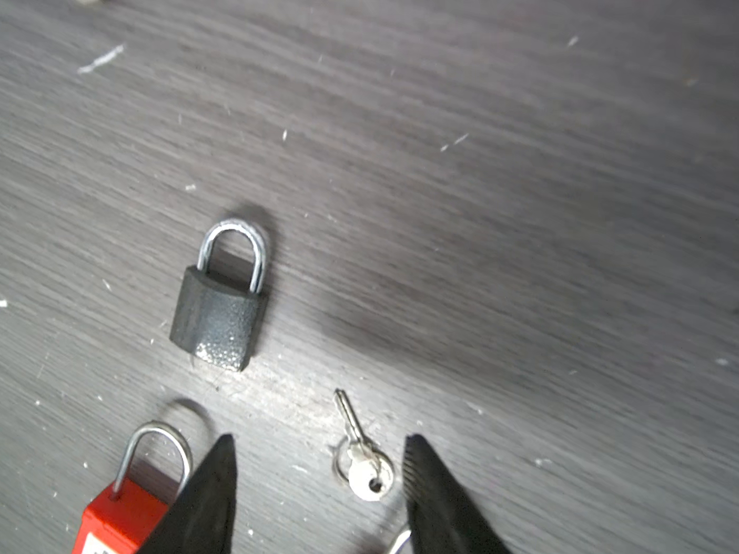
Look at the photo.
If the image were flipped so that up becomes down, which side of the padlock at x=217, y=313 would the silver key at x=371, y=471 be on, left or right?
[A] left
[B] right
[B]
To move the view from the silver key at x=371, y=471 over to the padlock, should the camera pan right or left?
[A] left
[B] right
[A]
